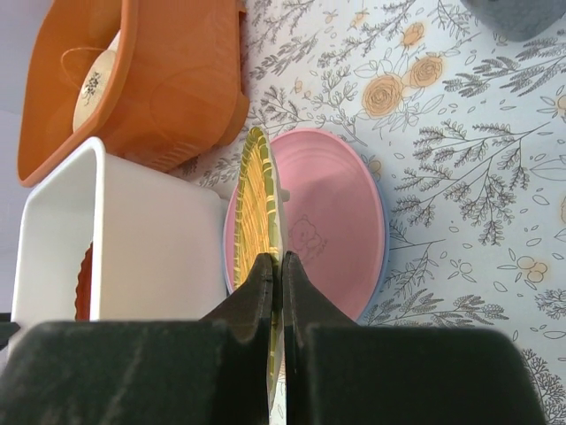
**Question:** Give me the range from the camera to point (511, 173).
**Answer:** The camera is 23.6 cm from point (511, 173).

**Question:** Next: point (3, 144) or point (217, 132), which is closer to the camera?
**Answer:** It looks like point (217, 132) is nearer.

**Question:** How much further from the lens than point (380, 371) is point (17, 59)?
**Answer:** The gap is 62.7 cm.

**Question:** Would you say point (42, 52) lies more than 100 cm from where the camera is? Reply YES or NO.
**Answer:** NO.

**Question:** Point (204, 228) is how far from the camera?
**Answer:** I'd say 37.8 cm.

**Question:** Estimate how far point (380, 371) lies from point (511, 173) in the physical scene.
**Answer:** About 25.7 cm, straight-line.

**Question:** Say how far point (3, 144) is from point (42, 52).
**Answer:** Around 39.0 cm.

